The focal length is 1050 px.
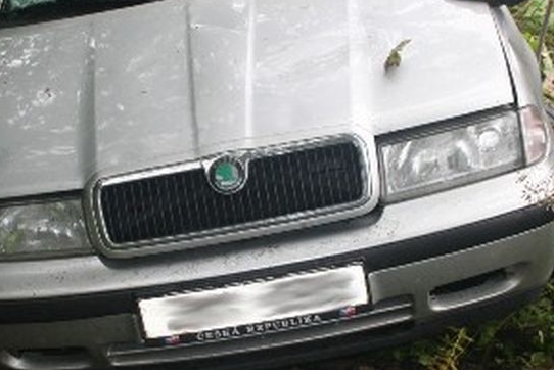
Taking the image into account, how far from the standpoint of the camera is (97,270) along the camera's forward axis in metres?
2.75

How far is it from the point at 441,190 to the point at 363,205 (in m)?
0.22

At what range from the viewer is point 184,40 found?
317 cm

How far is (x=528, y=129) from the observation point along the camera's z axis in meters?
2.83

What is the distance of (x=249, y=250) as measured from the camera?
107 inches

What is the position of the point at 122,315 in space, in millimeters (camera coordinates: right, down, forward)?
(-400, 337, 2710)

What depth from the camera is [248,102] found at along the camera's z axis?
112 inches

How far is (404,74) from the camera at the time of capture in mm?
2893

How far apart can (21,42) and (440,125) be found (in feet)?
4.92

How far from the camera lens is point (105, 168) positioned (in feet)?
9.09

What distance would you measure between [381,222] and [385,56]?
0.53 meters

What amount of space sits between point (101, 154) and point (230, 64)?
47 cm

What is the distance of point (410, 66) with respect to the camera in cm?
292

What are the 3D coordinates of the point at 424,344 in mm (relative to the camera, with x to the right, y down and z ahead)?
(441, 477, 3132)

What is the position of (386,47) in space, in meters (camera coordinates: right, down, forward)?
(0.32, -0.39, 3.00)

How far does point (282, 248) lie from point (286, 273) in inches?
2.8

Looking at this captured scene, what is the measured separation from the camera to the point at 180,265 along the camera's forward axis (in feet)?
8.88

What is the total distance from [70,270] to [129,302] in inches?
7.7
